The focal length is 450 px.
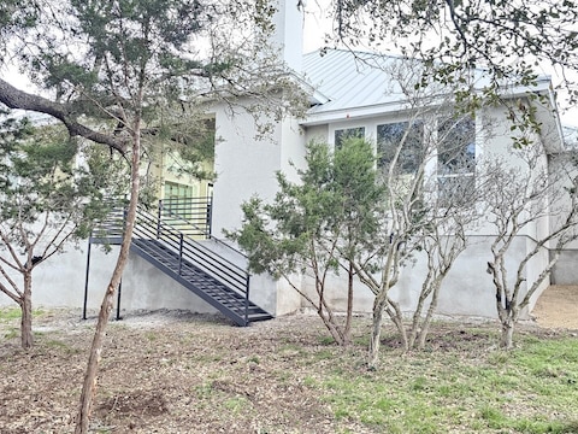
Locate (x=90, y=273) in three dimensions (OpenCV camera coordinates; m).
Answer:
(-5.30, 1.50, 12.21)

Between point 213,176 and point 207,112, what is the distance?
5.60 feet

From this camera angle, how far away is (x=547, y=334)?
7.61 m

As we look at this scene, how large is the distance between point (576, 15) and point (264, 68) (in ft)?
15.9

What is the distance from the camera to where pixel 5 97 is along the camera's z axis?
5.26 m

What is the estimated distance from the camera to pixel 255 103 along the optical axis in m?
8.15

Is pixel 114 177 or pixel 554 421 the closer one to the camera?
pixel 554 421

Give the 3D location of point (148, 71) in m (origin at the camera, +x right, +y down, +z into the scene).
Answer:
(-1.44, -1.49, 4.68)

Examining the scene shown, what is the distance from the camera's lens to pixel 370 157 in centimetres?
693

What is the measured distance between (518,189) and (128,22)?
5.66 metres

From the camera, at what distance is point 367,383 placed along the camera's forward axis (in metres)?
4.95

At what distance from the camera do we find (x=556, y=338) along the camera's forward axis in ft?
23.8

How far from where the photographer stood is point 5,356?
259 inches

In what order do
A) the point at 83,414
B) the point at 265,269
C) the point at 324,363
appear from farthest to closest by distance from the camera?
the point at 265,269, the point at 324,363, the point at 83,414

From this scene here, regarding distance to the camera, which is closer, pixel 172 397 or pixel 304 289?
pixel 172 397

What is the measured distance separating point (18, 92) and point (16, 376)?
3.37 metres

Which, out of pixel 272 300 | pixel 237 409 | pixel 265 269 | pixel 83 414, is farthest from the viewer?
pixel 272 300

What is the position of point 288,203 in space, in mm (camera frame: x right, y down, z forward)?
(-8, -211, 6892)

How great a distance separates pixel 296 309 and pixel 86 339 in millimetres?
4656

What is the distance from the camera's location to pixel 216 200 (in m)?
11.1

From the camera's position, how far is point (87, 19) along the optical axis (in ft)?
14.3

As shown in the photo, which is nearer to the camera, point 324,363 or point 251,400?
point 251,400

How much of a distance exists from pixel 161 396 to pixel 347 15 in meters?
4.28
